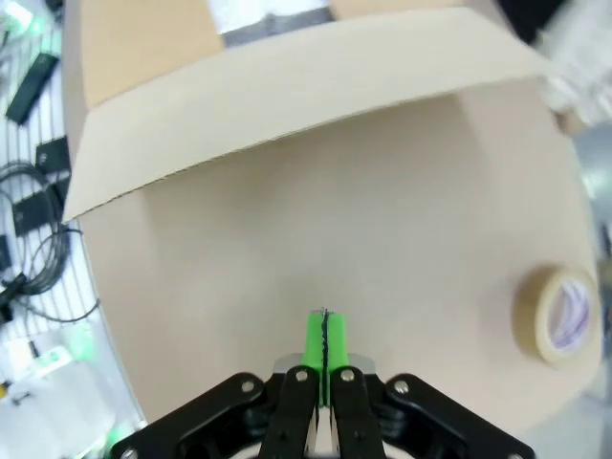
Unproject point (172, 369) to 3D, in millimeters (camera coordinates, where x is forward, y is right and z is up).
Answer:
(323, -139, -137)

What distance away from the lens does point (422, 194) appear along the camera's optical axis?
1.135 ft

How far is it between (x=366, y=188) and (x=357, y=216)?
0.030 m

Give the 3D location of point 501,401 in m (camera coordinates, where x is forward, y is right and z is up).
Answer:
(0.341, 0.236, -0.199)

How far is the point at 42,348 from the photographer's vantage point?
430 millimetres

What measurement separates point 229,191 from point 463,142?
260 mm

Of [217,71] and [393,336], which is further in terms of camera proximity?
[393,336]

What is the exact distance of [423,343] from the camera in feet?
1.113

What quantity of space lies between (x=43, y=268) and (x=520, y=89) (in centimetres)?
75.5

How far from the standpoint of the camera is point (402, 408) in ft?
0.295

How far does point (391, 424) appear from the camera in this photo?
0.306 feet

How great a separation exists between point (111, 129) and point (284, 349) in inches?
9.89

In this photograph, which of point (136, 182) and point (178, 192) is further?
point (178, 192)

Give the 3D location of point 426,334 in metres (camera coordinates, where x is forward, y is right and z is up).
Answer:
(0.340, 0.126, -0.102)

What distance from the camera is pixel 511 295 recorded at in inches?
13.67

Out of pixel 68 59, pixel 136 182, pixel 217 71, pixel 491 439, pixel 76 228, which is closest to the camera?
pixel 491 439

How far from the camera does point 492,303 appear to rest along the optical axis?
1.134ft

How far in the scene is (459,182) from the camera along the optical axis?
349 millimetres

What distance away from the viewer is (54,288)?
46.1 centimetres

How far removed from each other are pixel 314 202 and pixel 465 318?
0.206 metres

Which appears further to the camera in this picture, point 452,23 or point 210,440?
point 452,23

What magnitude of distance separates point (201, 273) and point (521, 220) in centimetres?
36.0

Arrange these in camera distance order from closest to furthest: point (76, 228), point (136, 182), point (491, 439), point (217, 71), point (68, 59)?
point (491, 439) < point (136, 182) < point (217, 71) < point (68, 59) < point (76, 228)
